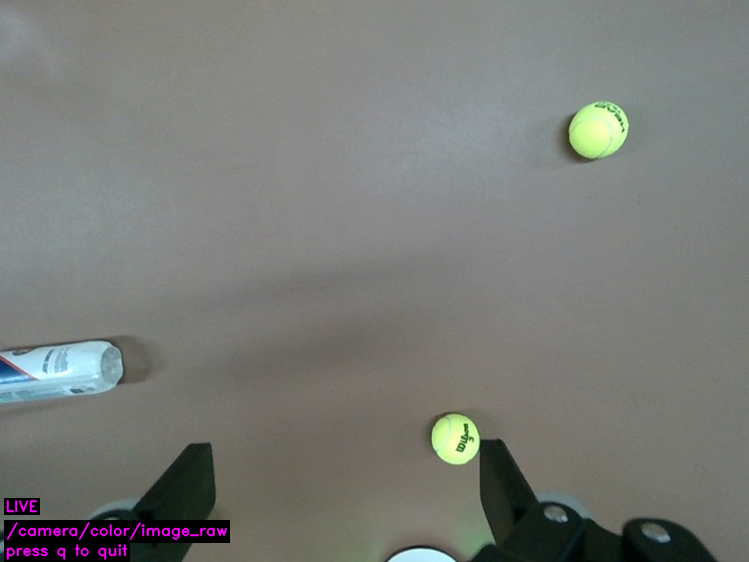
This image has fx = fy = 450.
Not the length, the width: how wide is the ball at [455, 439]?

2.6 in.

